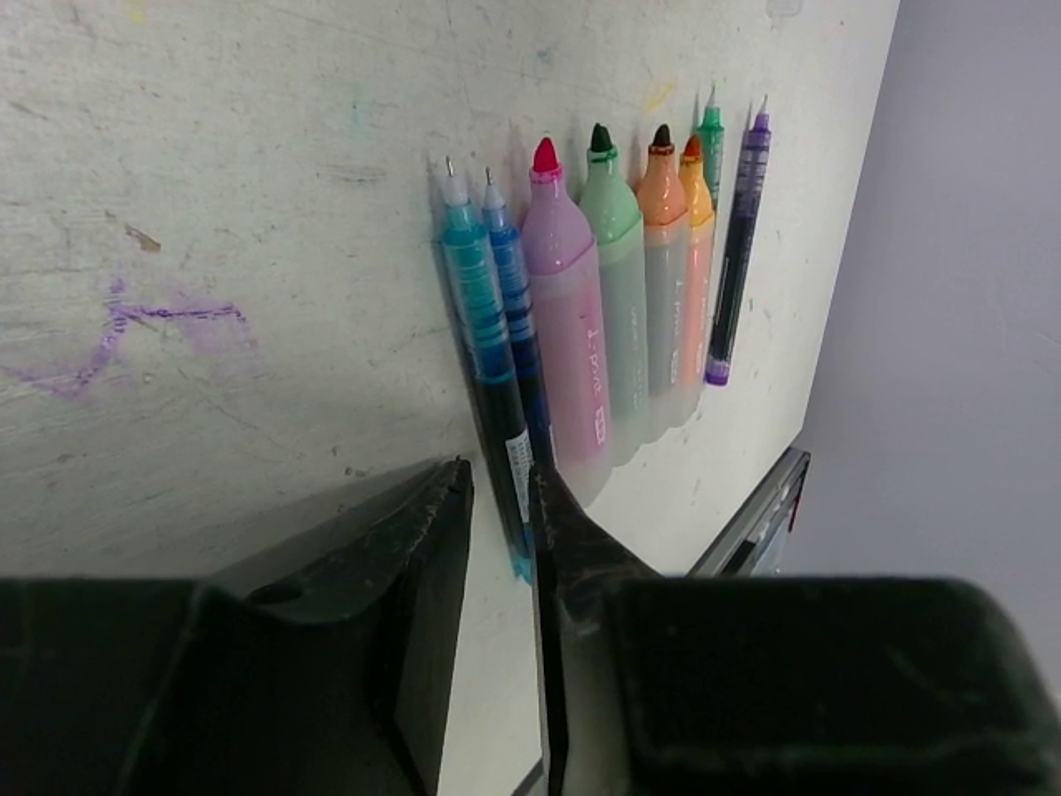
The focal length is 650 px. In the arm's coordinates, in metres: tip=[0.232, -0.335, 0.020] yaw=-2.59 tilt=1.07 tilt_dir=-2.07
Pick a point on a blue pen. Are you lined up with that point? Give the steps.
Blue pen: at (469, 261)
Spot straight below the gripper: (463, 466)
Offset right in the image ≈ -0.005 m
Offset up in the image ≈ 0.050 m
Image right, in the arm's axes = (cos(yaw), sin(yaw)) = (cos(-2.59), sin(-2.59)) = (-0.852, -0.524)
Image up, in the arm's axes = (-sin(yaw), cos(yaw)) = (0.524, -0.852)
Move = offset right * image right + offset up * image up = -0.005 * (-0.852, -0.524) + 0.050 * (0.524, -0.852) = (0.030, -0.040) m
New position = tip + move = (0.232, -0.335) + (0.030, -0.040) = (0.262, -0.375) m
Distance to move = sqrt(0.030^2 + (-0.040)^2) = 0.050 m
Lined up (within 0.02 m)? 0.050 >= 0.02, so no
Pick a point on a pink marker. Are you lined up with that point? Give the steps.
Pink marker: at (557, 239)
Spot straight below the gripper: (463, 466)
Offset right in the image ≈ 0.021 m
Offset up in the image ≈ 0.050 m
Image right, in the arm's axes = (cos(yaw), sin(yaw)) = (cos(-2.59), sin(-2.59)) = (-0.852, -0.524)
Image up, in the arm's axes = (-sin(yaw), cos(yaw)) = (0.524, -0.852)
Move = offset right * image right + offset up * image up = 0.021 * (-0.852, -0.524) + 0.050 * (0.524, -0.852) = (0.008, -0.054) m
New position = tip + move = (0.232, -0.335) + (0.008, -0.054) = (0.240, -0.389) m
Distance to move = sqrt(0.008^2 + (-0.054)^2) = 0.055 m
Lined up (within 0.02 m)? 0.055 >= 0.02, so no
